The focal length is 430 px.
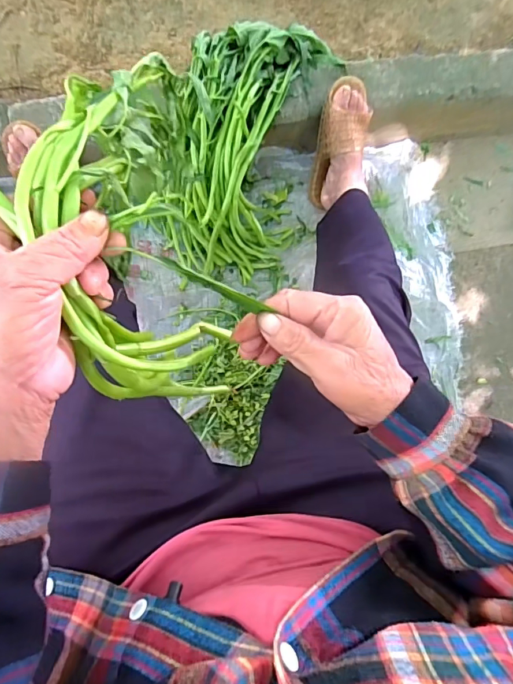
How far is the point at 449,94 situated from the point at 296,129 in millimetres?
303

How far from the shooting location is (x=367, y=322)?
0.880 ft

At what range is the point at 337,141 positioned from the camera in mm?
787

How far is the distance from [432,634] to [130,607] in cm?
18.3

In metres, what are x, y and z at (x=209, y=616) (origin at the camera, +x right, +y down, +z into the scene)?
(-0.027, 0.161, 0.255)

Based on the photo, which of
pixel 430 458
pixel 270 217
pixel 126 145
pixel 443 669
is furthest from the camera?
pixel 270 217

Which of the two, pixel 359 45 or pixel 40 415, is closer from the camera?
pixel 40 415

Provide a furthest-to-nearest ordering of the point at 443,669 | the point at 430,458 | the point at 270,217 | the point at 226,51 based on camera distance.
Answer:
the point at 270,217 → the point at 226,51 → the point at 430,458 → the point at 443,669

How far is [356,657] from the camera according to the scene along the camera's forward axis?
20.7cm

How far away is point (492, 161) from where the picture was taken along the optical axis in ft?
3.133

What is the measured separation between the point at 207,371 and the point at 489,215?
2.263ft

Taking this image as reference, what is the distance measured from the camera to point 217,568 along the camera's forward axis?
1.014ft

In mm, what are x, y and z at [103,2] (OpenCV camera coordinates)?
(-319, -709, 907)

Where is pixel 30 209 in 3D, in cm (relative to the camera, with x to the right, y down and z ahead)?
(-11.9, -7.0, 22.9)

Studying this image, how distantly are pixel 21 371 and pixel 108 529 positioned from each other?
0.704 feet

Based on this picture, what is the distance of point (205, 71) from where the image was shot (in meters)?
0.698

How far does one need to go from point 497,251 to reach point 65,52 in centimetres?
98.8

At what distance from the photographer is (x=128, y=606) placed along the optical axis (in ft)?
0.926

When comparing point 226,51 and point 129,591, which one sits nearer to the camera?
point 129,591

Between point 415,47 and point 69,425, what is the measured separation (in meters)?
1.048

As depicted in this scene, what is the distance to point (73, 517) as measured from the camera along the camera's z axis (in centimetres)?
35.8

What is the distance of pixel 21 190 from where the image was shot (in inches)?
9.01

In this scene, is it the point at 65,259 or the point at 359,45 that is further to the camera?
the point at 359,45
